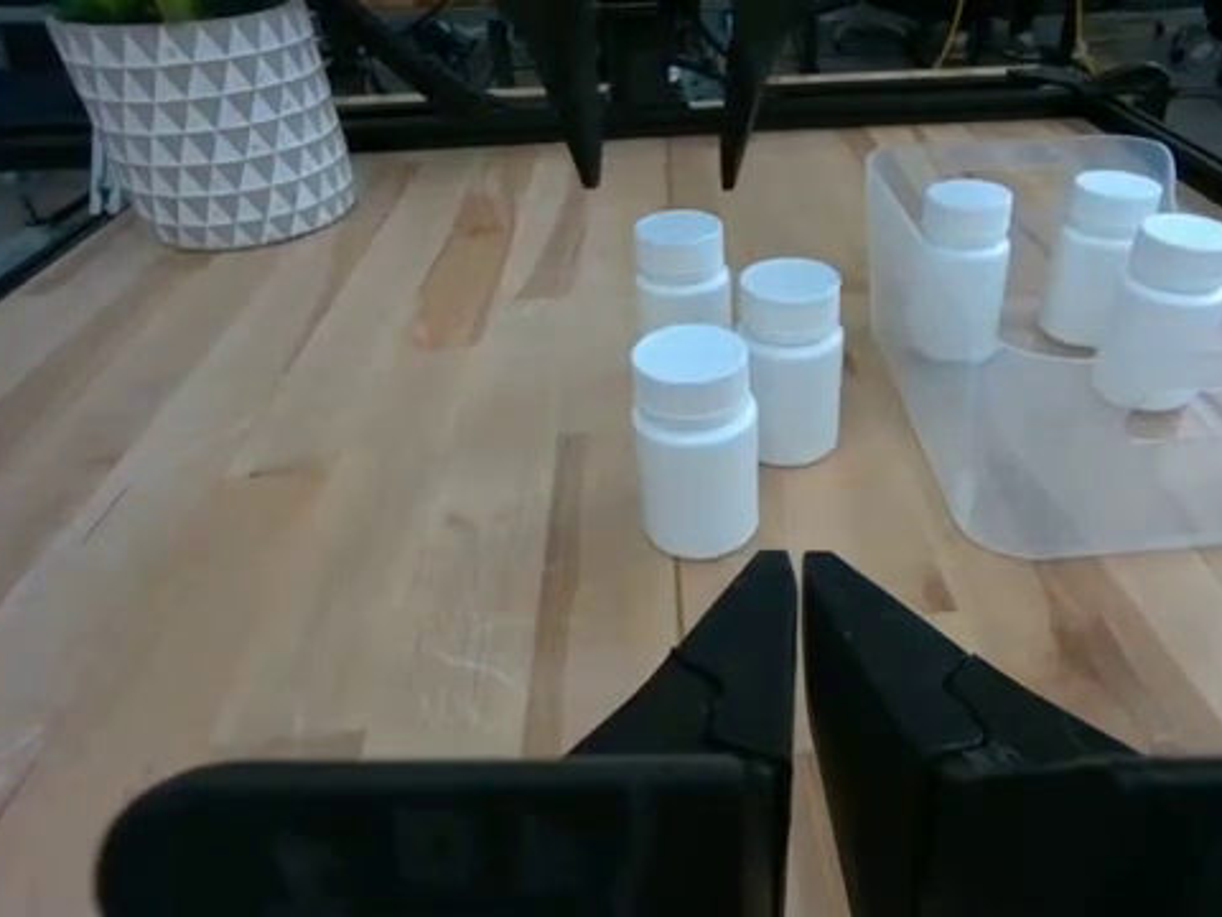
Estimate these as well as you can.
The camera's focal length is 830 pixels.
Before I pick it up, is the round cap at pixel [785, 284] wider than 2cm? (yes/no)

yes

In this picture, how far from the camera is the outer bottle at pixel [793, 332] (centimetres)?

28.7cm

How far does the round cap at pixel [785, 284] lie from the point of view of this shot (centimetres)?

29.1cm

